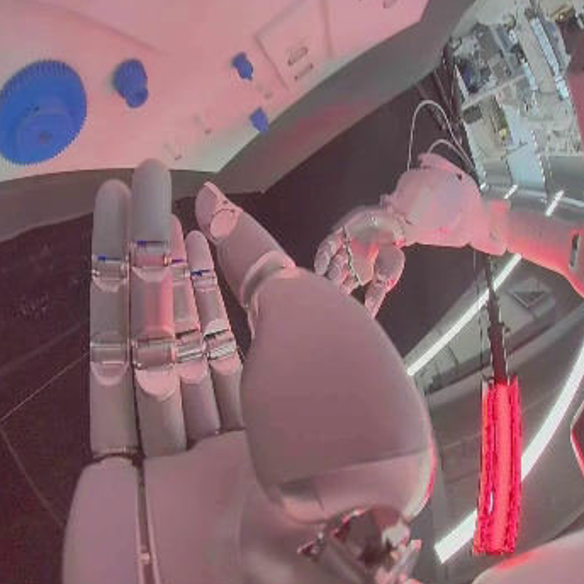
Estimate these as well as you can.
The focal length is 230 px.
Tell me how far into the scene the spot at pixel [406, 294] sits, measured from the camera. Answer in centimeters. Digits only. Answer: 125.9
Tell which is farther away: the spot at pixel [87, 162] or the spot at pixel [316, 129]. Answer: spot at pixel [316, 129]
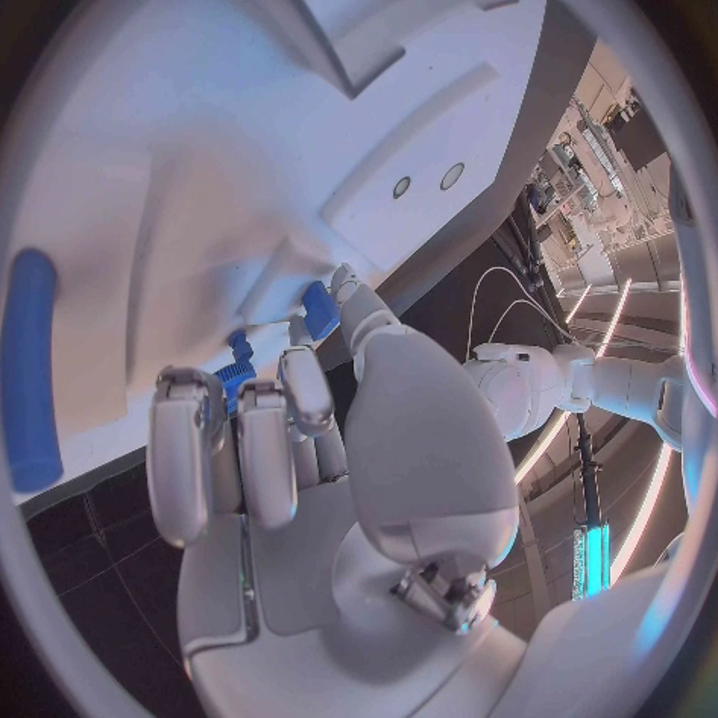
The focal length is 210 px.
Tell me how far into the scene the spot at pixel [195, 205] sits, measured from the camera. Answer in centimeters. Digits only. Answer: 4.6
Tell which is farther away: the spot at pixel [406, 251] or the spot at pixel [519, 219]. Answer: spot at pixel [519, 219]
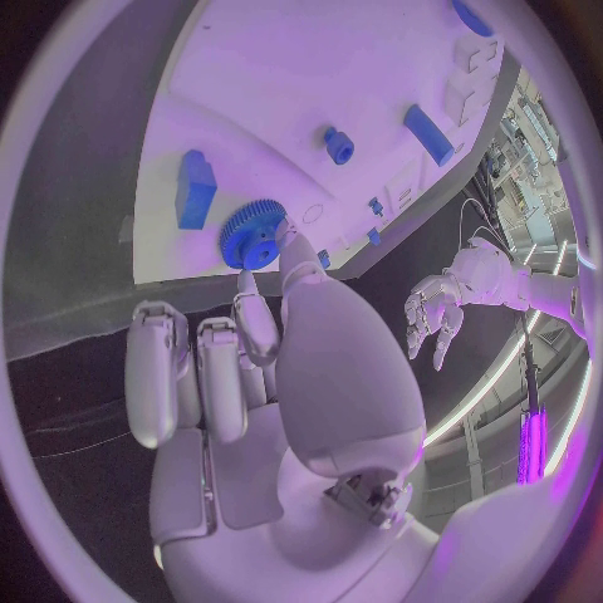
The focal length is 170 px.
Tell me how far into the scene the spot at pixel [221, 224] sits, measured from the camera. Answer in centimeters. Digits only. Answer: 11.0
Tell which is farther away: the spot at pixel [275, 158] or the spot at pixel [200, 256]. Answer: spot at pixel [200, 256]
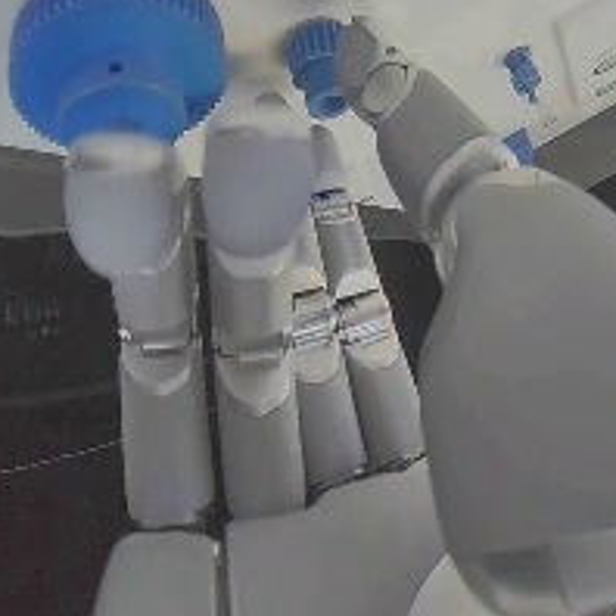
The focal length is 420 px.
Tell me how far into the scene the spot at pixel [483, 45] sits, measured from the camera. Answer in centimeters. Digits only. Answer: 14.9
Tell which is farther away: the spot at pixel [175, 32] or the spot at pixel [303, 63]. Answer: spot at pixel [303, 63]
